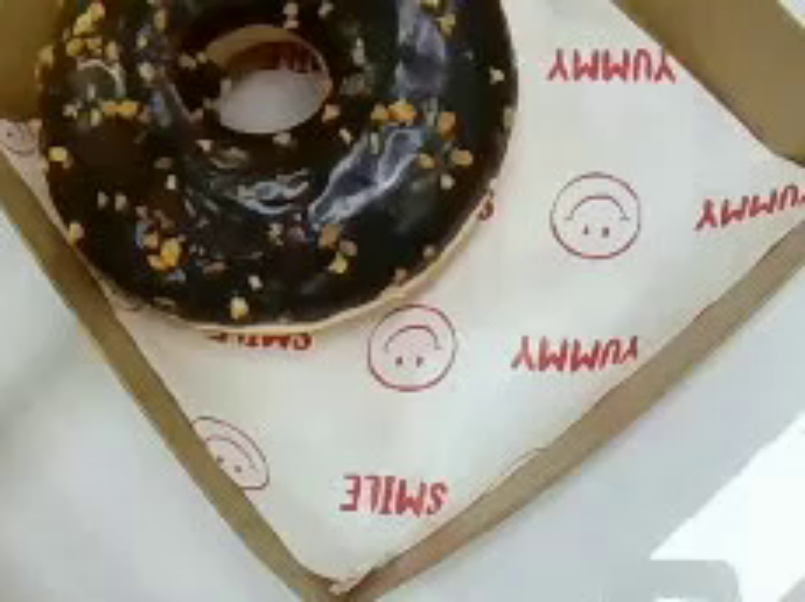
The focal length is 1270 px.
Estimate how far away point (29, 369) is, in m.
0.261
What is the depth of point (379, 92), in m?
0.219
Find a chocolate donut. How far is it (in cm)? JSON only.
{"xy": [211, 222], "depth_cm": 22.3}
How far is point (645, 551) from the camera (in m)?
0.227
